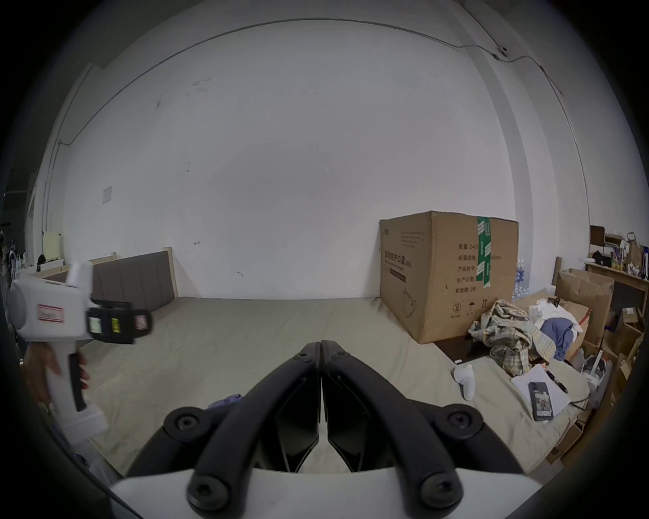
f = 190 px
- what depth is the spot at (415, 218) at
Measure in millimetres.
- 698 mm.
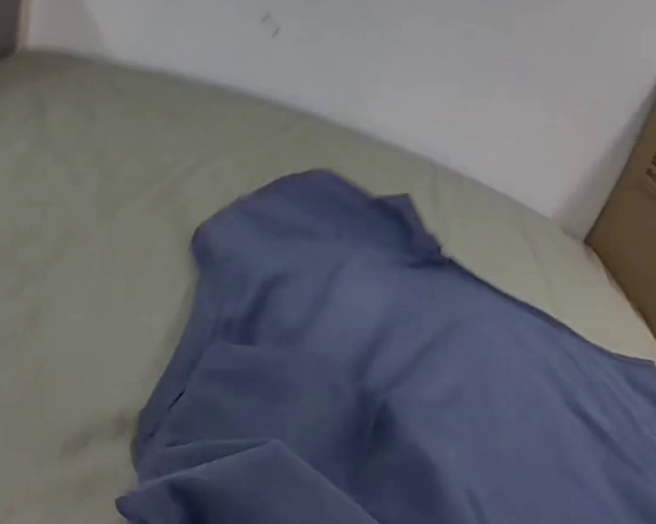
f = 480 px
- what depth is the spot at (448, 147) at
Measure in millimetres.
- 1134 mm.
